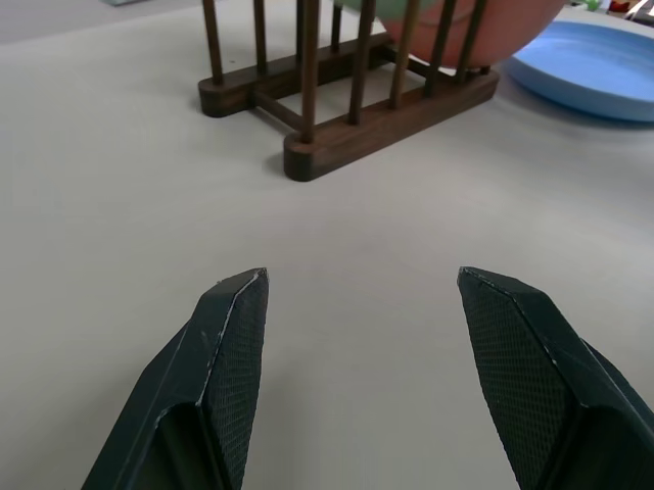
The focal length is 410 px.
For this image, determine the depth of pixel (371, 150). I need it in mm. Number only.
262
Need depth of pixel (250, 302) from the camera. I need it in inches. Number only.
3.4
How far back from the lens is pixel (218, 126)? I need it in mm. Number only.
270
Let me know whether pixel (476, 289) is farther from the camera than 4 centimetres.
yes
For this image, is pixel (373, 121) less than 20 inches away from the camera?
yes
